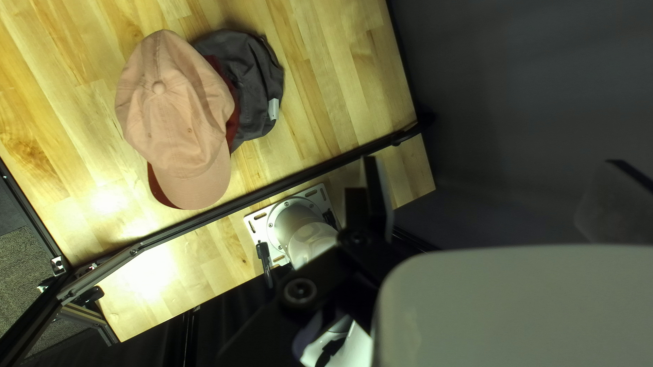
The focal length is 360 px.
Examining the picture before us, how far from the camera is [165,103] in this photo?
1.713 ft

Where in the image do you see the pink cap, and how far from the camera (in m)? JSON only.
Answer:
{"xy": [173, 117], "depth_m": 0.530}

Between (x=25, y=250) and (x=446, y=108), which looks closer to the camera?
(x=446, y=108)

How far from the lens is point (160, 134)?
534 mm

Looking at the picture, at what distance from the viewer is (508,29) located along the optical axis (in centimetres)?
52.8

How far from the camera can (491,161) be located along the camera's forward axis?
671 mm

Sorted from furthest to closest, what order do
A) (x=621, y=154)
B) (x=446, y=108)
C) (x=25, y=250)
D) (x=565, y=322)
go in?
1. (x=25, y=250)
2. (x=446, y=108)
3. (x=621, y=154)
4. (x=565, y=322)

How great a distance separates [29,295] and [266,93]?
1303mm

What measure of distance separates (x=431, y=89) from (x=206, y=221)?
52.1 cm

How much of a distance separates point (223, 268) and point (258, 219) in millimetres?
124

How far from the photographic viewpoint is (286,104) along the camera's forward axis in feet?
2.332

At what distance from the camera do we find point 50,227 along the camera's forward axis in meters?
0.618

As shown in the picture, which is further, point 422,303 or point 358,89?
point 358,89

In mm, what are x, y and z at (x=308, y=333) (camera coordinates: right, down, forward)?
(-4, 37, 90)

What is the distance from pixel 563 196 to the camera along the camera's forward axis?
56.3 cm

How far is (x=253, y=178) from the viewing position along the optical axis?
0.713 meters

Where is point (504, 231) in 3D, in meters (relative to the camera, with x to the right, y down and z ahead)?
(0.358, 0.089, 0.719)

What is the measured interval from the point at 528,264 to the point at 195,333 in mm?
1134
